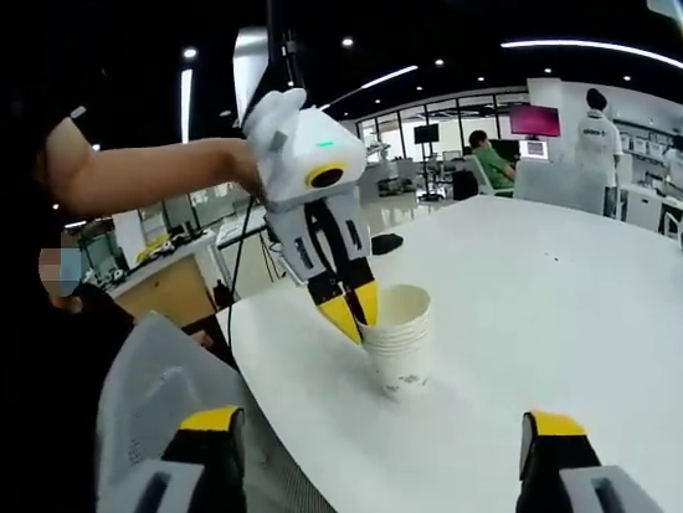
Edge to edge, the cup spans 64 millimeters.
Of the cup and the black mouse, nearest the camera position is the cup.
